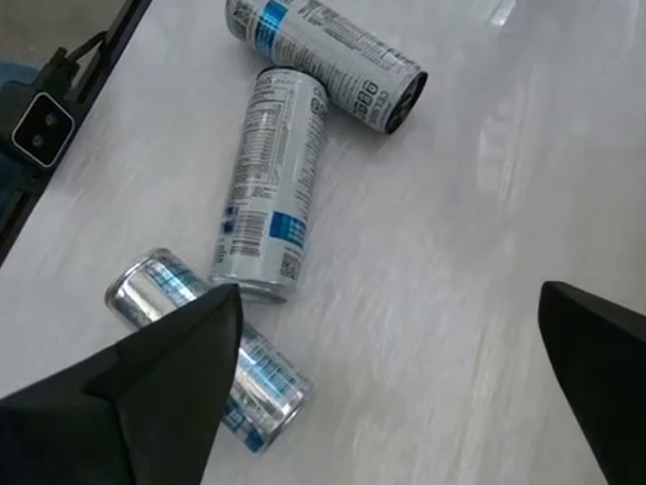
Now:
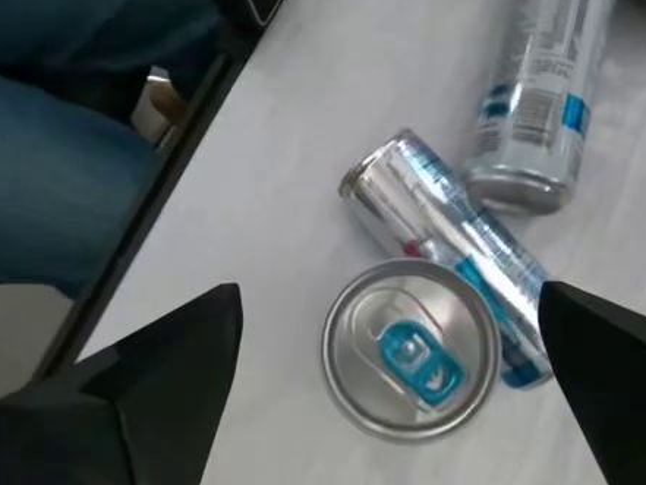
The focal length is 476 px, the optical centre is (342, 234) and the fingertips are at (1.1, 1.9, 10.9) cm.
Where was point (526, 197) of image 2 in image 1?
[255, 294]
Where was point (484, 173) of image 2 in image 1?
[219, 280]
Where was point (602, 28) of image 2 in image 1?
[302, 156]
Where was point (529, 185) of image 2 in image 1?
[252, 288]
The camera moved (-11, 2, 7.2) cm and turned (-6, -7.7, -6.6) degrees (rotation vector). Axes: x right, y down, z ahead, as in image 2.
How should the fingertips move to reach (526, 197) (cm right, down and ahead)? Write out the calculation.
Match in image 1: (255, 294)
Lens distortion: small
Without the rotation = (255, 294) rotated by (6, 7.7, 6.6) degrees = (317, 237)
Parallax in x = 317 - 526 = -209 px
Pixels from centre = 317 - 342 = -25 px
Depth = (focal length · move right - pixels from centre · move ahead) / parallax = (476 · (-11) - (-25) · 7.2) / (-209) = (-5236 - (-180)) / (-209) = -5056 / (-209) = 24.2 cm
Right of the camera = (x - centre x) · depth / focal length = (526 - 342) · 24.2 / 476 = 9.4 cm
Down from the camera = (y - centre y) · depth / focal length = (197 - 234) · 24.2 / 476 = -1.9 cm
From the fingertips = (right, down, depth) - fingertips = (9.4, -1.9, 24.2) - (1.1, 1.9, 10.9) = (8.3, -3.8, 13.3) cm
If I closed now, would that point be between the fingertips? no
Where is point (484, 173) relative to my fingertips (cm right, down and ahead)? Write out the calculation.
Match in image 1: (219, 280)
Lens distortion: small
Without the rotation = (219, 280) rotated by (6, 7.7, 6.6) degrees = (284, 219)
Parallax in x = 284 - 484 = -200 px
Pixels from centre = 284 - 342 = -58 px
Depth = (focal length · move right - pixels from centre · move ahead) / parallax = (476 · (-11) - (-58) · 7.2) / (-200) = (-5236 - (-417.6)) / (-200) = -4818.4 / (-200) = 24.1 cm
Right of the camera = (x - centre x) · depth / focal length = (484 - 342) · 24.1 / 476 = 7.2 cm
Down from the camera = (y - centre y) · depth / focal length = (173 - 234) · 24.1 / 476 = -3.1 cm
From the fingertips = (right, down, depth) - fingertips = (7.2, -3.1, 24.1) - (1.1, 1.9, 10.9) = (6.1, -5.0, 13.2) cm
If I closed now, would that point be between the fingertips? no
